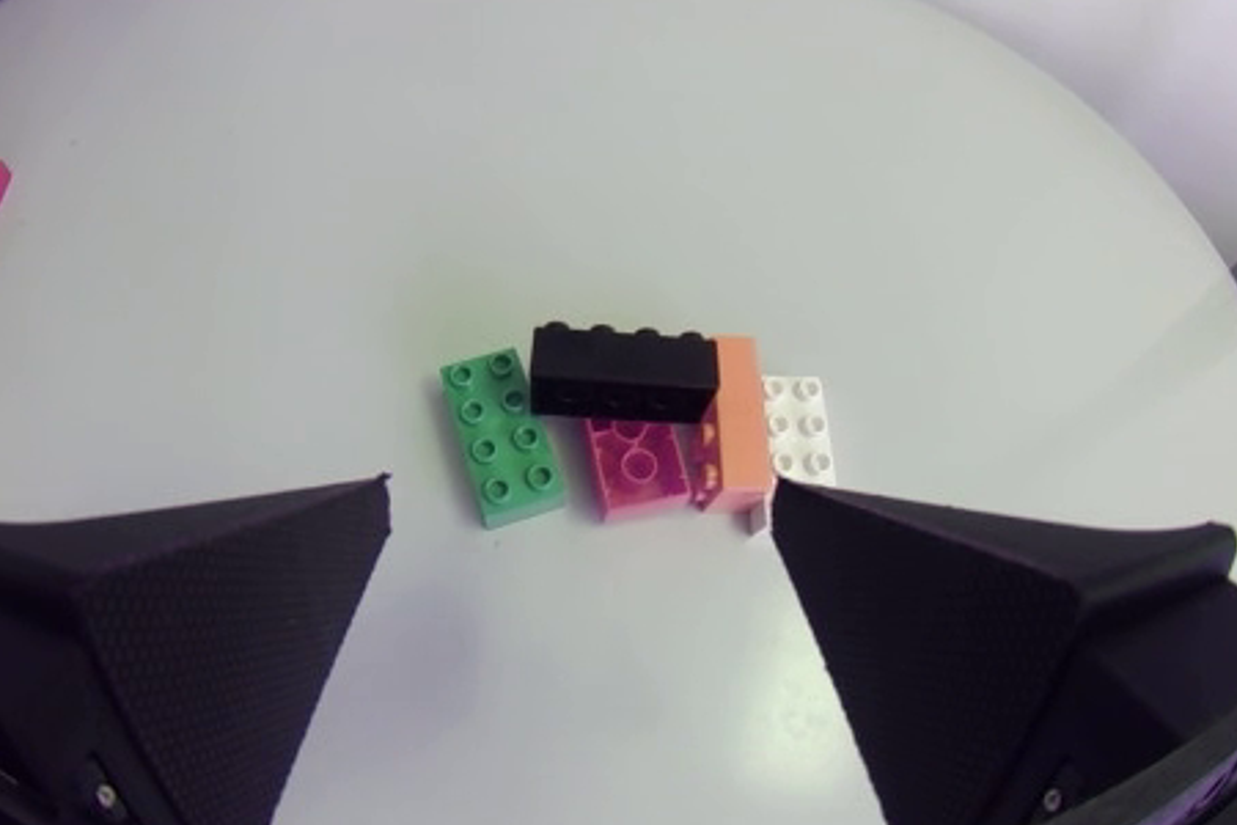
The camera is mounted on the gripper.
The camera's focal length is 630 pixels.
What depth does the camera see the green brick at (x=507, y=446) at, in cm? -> 22.5 centimetres
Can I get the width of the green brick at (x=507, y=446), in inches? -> 1.2 inches
